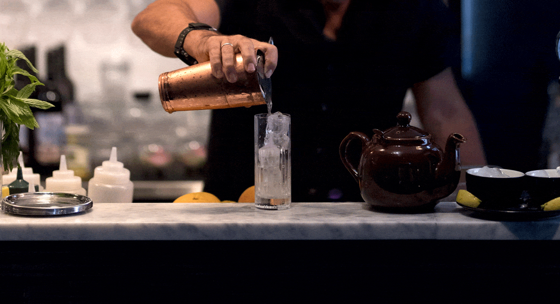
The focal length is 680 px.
[INFO] the yellow citrus fruit at (198, 197) tip-to-tip length: 8.6 centimeters.
[INFO] the tall highball glass at (272, 161) max extent: 15.4 centimeters.
[INFO] the black bowl at (497, 188) to the tall highball glass at (272, 161) straight line: 34.7 centimeters.
[INFO] object width the tall highball glass at (272, 161): 5.8 centimeters.
[INFO] the black bowl at (497, 188) major axis length: 8.5 centimeters.
[INFO] the white squeeze bottle at (111, 182) span across: 8.4 centimeters.
